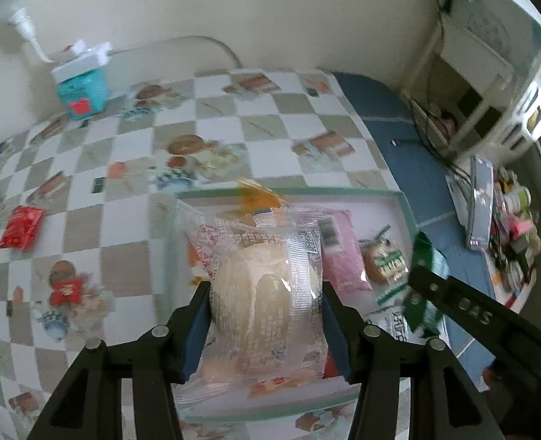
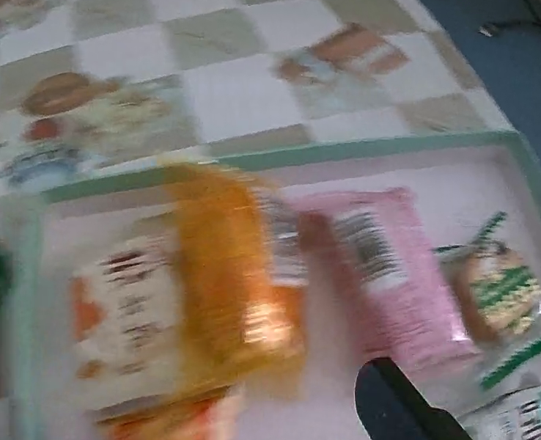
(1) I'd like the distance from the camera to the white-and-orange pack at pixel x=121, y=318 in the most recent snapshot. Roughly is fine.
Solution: approximately 19 centimeters
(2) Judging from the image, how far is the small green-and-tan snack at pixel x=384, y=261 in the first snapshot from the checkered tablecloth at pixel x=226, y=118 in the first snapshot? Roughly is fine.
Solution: approximately 30 centimeters
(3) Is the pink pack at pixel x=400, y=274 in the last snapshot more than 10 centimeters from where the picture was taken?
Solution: yes
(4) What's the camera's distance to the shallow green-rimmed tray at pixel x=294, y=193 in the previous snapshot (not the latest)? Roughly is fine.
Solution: approximately 26 centimeters
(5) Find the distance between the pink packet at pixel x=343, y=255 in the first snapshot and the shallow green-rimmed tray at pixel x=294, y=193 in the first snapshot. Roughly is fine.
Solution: approximately 9 centimeters
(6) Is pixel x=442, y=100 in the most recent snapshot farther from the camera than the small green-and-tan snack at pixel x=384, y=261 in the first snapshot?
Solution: yes
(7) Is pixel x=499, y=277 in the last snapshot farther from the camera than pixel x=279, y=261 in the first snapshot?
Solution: yes
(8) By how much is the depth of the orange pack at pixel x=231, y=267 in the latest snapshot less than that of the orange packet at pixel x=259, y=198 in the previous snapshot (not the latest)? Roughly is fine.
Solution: 5 centimeters
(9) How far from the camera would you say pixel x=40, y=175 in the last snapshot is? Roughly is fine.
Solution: approximately 25 centimeters
